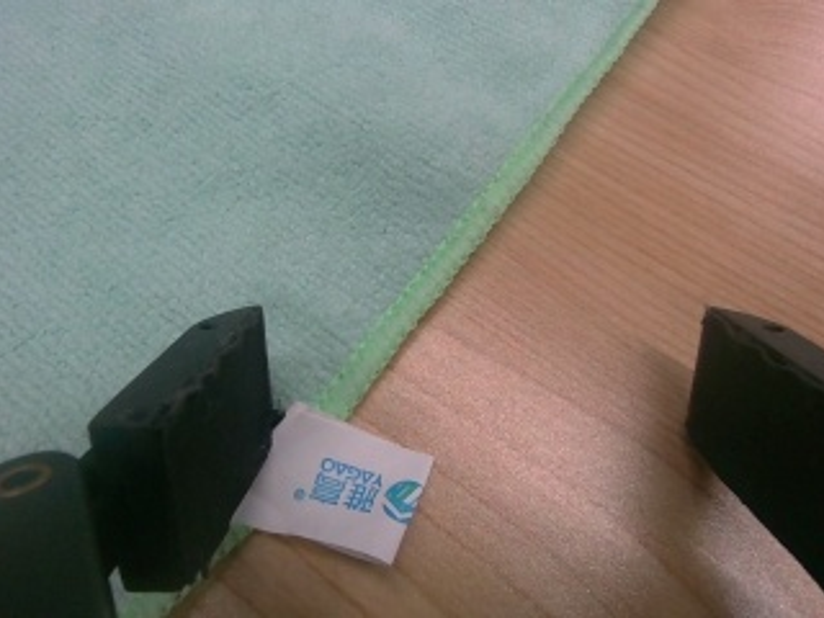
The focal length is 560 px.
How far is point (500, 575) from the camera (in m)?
0.093
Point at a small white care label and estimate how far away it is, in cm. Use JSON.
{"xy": [338, 482], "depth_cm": 8.5}
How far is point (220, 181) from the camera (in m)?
0.126
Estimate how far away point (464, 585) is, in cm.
9.2
